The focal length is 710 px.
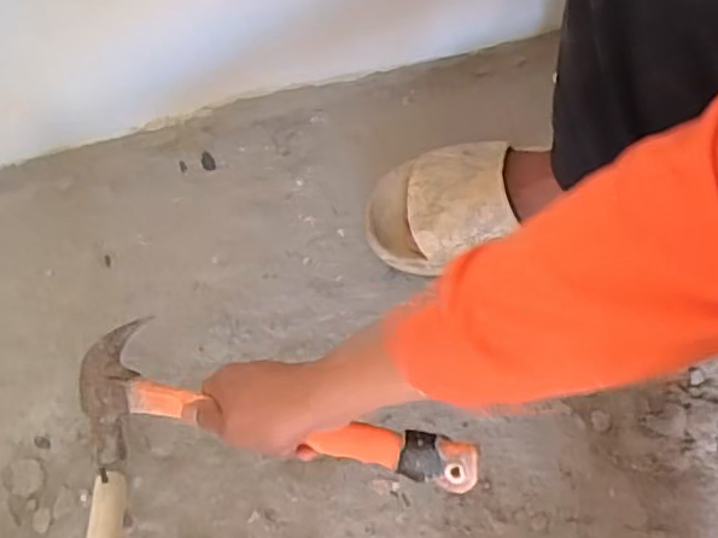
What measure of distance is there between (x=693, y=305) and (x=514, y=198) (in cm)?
31.3

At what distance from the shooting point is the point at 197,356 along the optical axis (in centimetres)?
66.6

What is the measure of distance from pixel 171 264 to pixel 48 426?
184 millimetres

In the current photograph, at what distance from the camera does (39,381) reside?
0.67m

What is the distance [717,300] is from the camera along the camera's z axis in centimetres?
30.4

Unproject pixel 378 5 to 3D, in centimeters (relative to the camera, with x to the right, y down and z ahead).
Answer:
(1.7, -23.6, 63.6)

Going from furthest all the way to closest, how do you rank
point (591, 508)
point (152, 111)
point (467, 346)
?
point (152, 111), point (591, 508), point (467, 346)

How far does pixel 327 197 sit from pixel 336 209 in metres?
0.01

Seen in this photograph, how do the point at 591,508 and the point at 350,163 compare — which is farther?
the point at 350,163

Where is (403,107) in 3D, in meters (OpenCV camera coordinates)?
(0.046, -0.166, 0.731)

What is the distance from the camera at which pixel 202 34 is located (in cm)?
59.8

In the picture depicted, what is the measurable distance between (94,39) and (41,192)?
0.731ft

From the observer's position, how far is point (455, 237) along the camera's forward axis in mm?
630

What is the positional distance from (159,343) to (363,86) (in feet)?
1.06

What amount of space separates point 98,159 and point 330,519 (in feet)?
1.37

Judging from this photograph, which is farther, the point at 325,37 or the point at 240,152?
the point at 240,152

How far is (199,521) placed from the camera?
61.9cm

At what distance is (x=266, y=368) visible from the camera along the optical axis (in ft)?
1.62

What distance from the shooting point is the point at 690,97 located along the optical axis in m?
0.37

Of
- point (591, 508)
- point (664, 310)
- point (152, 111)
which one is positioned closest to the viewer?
point (664, 310)

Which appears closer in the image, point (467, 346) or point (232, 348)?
point (467, 346)

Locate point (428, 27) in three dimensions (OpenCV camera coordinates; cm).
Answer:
(6.7, -23.2, 68.0)

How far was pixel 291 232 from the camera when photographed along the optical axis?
0.70m
